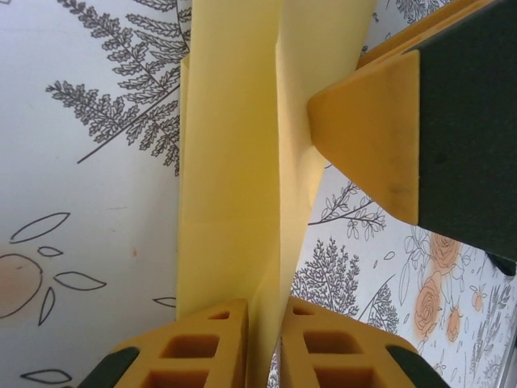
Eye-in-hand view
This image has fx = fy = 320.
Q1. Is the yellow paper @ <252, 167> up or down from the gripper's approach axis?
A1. up

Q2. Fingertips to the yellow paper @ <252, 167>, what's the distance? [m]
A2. 0.043

